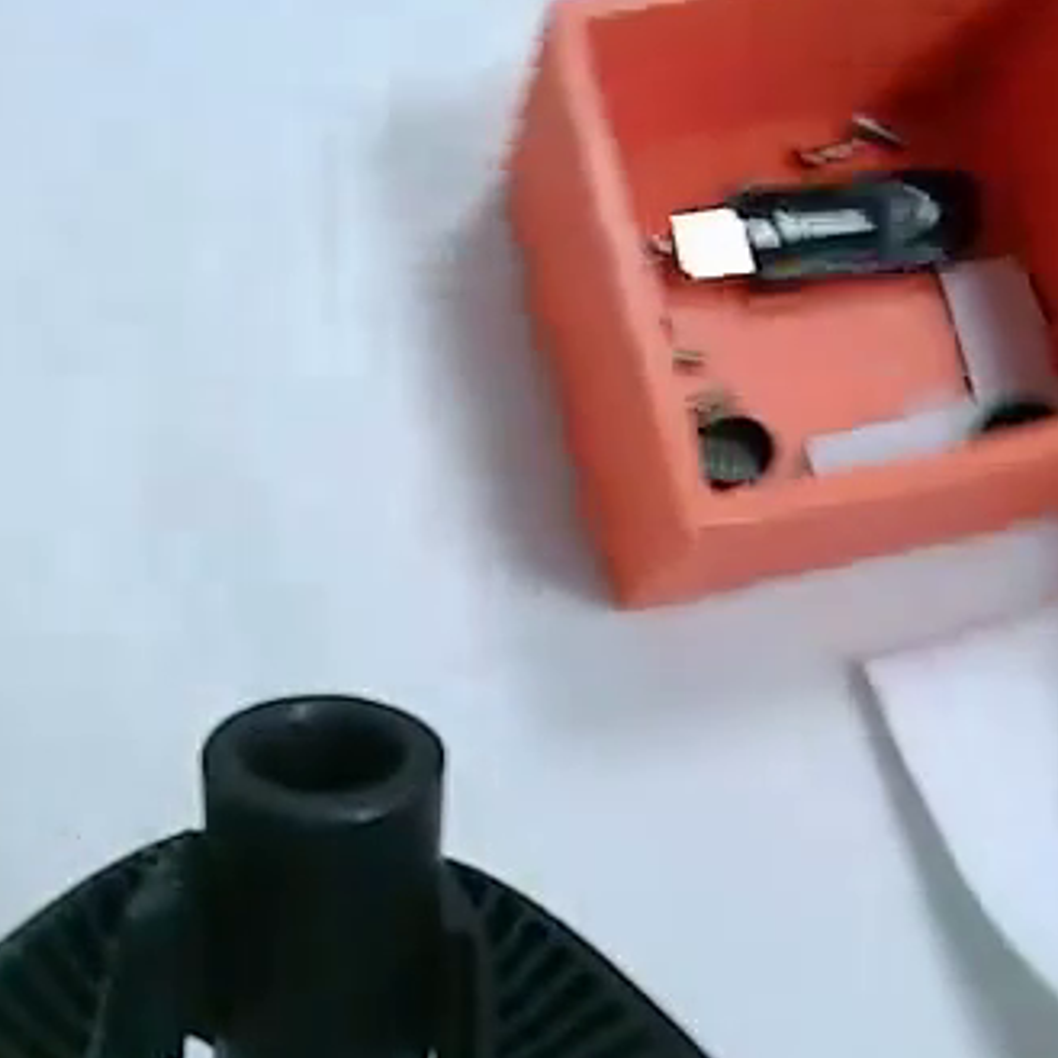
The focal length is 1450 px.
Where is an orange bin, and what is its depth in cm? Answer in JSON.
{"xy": [918, 493], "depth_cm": 23.0}
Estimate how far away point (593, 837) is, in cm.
26.2
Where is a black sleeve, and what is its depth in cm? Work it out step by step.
Location: (323, 992)
Opposite edges: (207, 934), (471, 934)
Apparent span = 471 - 207 = 264 px
True span ≈ 2.3 cm
Distance from the camera = focal length * true span / apparent span = 1450 * 2.3 / 264 = 12.6 cm
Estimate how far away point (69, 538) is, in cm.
27.3
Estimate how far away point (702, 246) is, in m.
0.275
